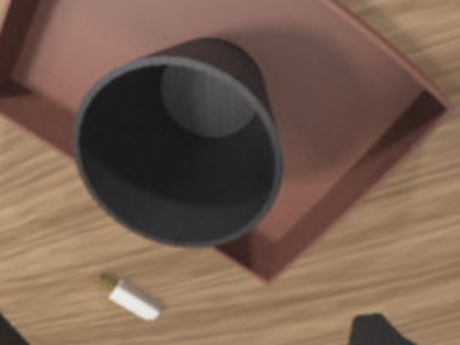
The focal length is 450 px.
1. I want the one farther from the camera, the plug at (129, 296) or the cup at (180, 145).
the plug
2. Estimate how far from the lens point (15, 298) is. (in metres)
around 0.383 metres
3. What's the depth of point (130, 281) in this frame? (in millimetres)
around 341 millimetres
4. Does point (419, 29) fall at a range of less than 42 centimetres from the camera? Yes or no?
yes
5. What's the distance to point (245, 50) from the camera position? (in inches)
around 9.2 inches
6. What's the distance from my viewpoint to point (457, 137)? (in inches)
around 9.4 inches
